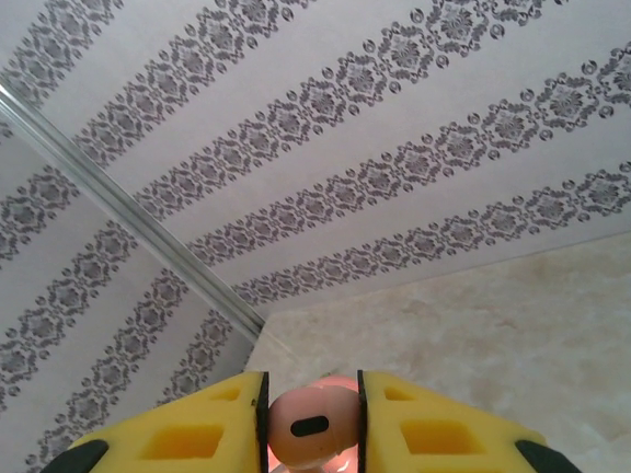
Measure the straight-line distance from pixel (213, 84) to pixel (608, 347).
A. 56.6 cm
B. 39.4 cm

A

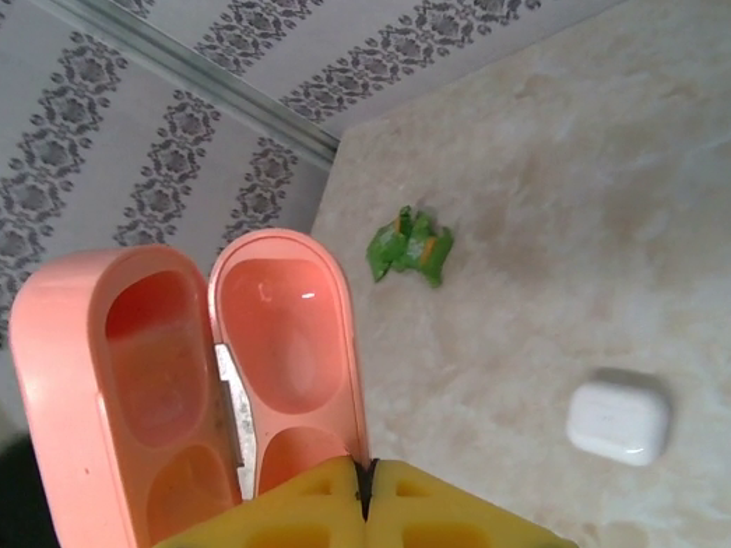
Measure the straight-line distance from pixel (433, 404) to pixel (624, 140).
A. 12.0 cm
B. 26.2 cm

B

